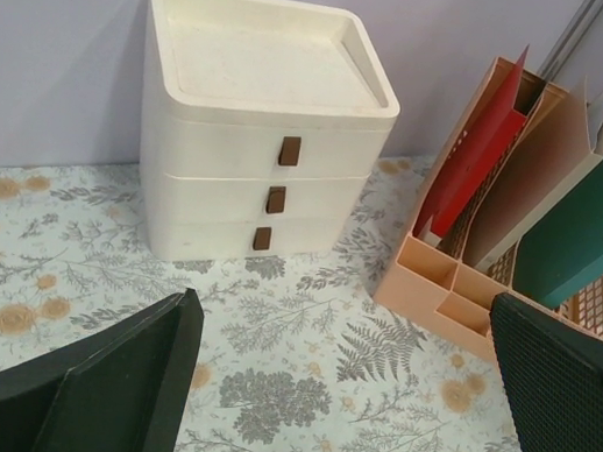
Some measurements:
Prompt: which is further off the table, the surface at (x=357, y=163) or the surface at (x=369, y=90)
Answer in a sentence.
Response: The surface at (x=369, y=90) is higher.

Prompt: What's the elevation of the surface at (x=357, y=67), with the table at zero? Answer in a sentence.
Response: Its height is 9.6 in.

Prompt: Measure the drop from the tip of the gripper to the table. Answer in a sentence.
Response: I'd estimate 17.2 in.

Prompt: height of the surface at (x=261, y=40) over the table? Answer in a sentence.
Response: It's 9.6 in up.

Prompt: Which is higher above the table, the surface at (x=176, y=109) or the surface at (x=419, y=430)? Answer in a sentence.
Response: It's the surface at (x=176, y=109).

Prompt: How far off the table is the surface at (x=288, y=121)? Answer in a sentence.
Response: Its height is 9.3 in.

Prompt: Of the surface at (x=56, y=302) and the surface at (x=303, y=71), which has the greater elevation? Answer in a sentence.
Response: The surface at (x=303, y=71) is higher.

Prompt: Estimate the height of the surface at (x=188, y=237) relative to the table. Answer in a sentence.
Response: Its height is 1.9 in.

